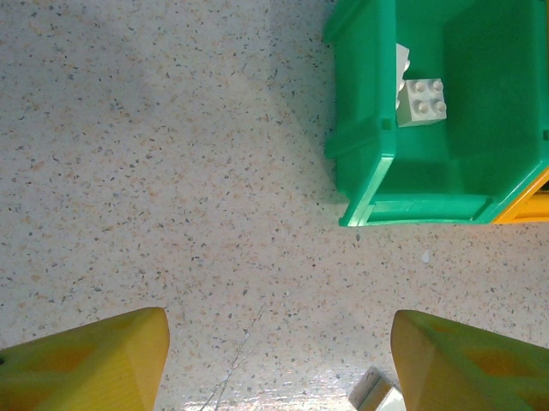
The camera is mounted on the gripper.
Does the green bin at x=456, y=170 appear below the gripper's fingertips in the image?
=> no
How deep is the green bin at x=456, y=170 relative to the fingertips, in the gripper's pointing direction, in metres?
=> about 0.184 m
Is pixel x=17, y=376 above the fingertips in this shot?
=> no
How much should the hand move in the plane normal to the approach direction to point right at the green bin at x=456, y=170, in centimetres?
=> right by 14.1 cm, then down by 2.3 cm
